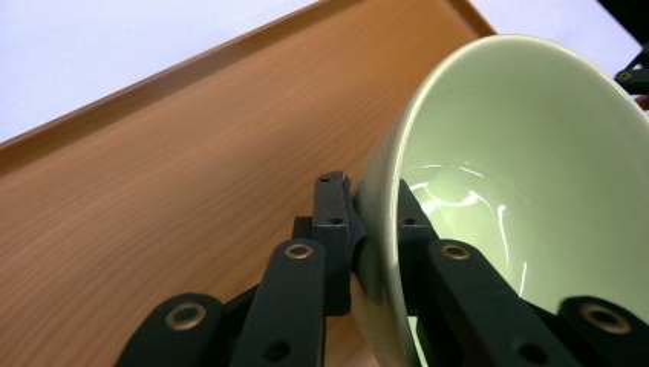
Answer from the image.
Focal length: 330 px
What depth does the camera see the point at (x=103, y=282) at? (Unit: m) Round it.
Estimated at 0.15 m.
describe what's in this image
A black gripper has its jaws on either side of a bowl's rim, with the pale green bowl tilted over a brown wood-grain tray on a white surface.
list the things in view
A pale green bowl, a brown wood-grain tray, black gripper fingers, a white surface and some dark parts at the top right edge.
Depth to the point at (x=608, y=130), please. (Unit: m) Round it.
The camera is 0.13 m from the point at (x=608, y=130).
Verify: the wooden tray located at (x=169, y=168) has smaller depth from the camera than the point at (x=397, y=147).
nope
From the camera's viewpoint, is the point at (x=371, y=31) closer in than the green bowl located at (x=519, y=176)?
nope
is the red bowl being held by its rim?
The bowl is pale green, not red, and the gripper has it by the rim.
